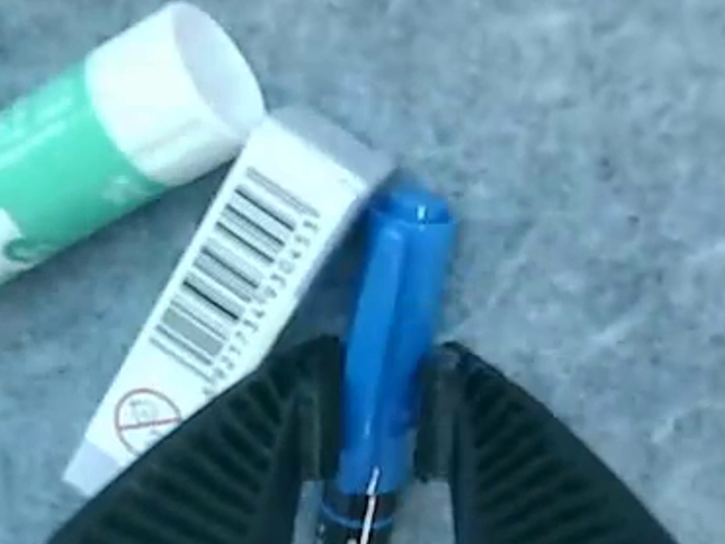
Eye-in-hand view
What's the camera's distance to the spot at pixel (612,303)? I need it in millimeters.
115 millimetres
What's the camera's distance to the spot at pixel (499,34)? I need it in millimeters.
108 millimetres
What's the camera's distance to the spot at pixel (632,373)? I need it in millimeters.
117 millimetres
What's the camera's distance to the spot at pixel (683,318)? I need it in millimeters.
113 millimetres
What's the camera's distance to the spot at pixel (158,256)? I need it in millimeters.
129 millimetres
What's the camera's distance to the spot at pixel (579,2)? I need it in millimeters.
105 millimetres
